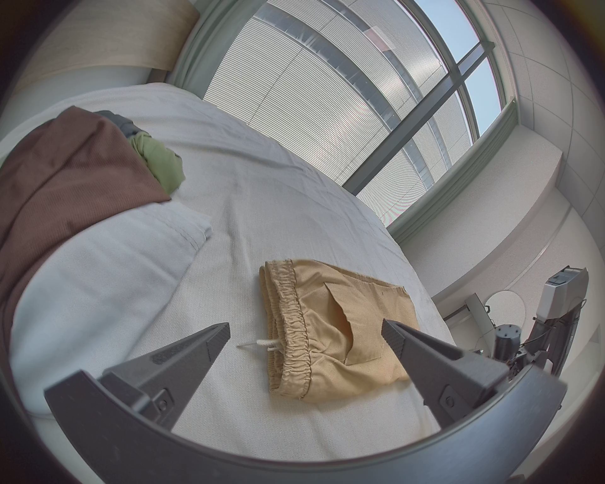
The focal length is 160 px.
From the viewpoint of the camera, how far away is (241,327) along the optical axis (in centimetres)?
15.6

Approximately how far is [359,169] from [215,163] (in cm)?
133.1

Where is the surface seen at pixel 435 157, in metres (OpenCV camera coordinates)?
(1.319, -0.848, 1.227)

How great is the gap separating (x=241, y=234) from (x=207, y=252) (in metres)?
0.066

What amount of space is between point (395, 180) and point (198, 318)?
1724mm

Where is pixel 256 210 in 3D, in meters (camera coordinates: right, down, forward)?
(-0.089, -0.062, 0.306)

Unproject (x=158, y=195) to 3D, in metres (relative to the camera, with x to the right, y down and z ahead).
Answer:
(-0.167, -0.055, 0.147)

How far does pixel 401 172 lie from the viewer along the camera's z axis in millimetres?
1316

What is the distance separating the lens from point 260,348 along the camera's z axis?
6.01 inches

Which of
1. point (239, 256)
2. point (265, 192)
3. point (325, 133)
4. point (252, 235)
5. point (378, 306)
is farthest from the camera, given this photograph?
point (325, 133)

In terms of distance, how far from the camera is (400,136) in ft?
3.534

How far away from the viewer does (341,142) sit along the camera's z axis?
112.5 cm

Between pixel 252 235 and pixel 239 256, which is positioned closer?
pixel 239 256

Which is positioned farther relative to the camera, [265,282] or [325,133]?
[325,133]

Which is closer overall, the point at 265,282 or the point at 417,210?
the point at 265,282

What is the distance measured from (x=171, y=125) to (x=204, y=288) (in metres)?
0.443

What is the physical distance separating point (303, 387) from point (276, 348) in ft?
0.151

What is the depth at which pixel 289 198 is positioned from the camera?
43.1cm

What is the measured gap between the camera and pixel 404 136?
1055mm

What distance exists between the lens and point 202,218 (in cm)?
19.4

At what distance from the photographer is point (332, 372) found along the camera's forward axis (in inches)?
5.64

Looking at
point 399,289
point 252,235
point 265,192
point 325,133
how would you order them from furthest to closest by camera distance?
point 325,133
point 399,289
point 265,192
point 252,235

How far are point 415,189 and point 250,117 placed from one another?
1.667 meters
